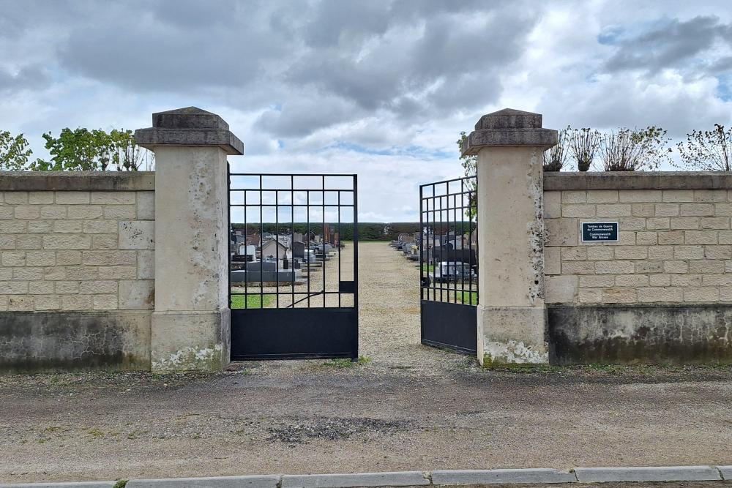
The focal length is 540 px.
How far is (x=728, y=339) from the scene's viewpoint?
7.20 meters

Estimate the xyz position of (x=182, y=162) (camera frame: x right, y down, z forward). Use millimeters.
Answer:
(-2326, -1040, 6801)

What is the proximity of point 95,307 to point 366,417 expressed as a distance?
12.9ft

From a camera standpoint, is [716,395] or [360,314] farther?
[360,314]

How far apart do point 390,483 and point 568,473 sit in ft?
4.30

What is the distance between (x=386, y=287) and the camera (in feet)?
59.2

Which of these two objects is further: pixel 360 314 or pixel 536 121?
pixel 360 314

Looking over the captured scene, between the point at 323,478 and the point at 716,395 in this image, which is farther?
the point at 716,395

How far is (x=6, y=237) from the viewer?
6.80 m

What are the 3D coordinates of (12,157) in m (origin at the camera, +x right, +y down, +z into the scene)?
(-13.39, -3.28, 20.33)

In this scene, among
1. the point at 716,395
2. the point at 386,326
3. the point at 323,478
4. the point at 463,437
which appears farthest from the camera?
the point at 386,326

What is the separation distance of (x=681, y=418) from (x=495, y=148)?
3.72 m

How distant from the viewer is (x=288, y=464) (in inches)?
162

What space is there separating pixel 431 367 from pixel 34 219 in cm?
543

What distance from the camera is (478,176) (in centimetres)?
737

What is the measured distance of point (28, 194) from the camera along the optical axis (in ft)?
22.4

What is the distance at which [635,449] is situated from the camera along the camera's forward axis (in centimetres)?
437

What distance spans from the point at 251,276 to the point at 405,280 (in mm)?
6177

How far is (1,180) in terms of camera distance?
6777 mm

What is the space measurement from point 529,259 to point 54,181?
615 cm

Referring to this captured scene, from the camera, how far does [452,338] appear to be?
7.83m

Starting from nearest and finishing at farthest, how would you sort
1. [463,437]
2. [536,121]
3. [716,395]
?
[463,437], [716,395], [536,121]

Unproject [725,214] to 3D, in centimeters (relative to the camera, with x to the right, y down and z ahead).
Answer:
(482, -39, 719)
